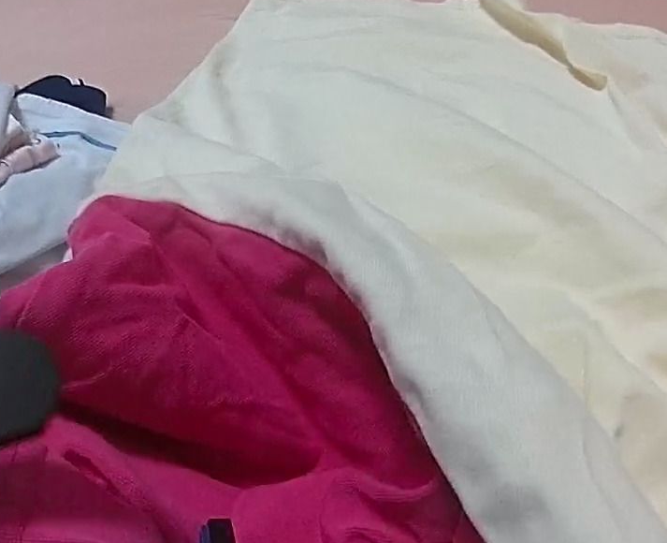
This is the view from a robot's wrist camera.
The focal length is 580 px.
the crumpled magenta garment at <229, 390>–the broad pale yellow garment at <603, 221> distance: 0.174 meters
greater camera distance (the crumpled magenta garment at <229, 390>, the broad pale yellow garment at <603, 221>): the broad pale yellow garment
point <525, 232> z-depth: 0.227 meters
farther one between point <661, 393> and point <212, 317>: point <661, 393>
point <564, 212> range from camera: 0.228 meters
